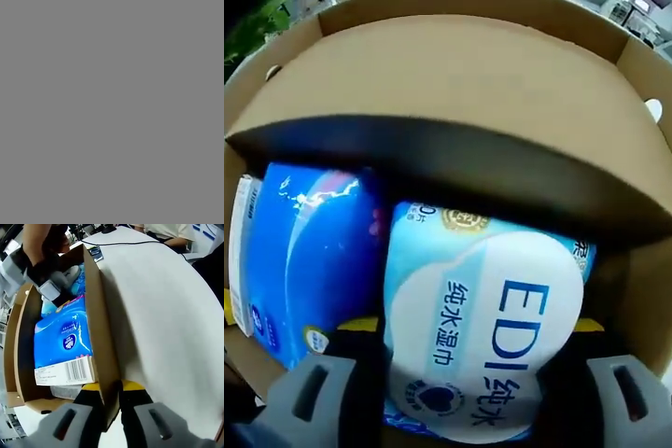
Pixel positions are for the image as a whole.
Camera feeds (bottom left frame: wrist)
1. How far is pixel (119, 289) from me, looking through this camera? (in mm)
about 179 mm
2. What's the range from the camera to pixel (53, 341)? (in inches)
about 4.8 in
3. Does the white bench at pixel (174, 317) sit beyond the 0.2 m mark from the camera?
no
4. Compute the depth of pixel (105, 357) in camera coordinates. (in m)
about 0.104 m
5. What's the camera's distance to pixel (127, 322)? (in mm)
about 160 mm
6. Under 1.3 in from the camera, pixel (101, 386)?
no
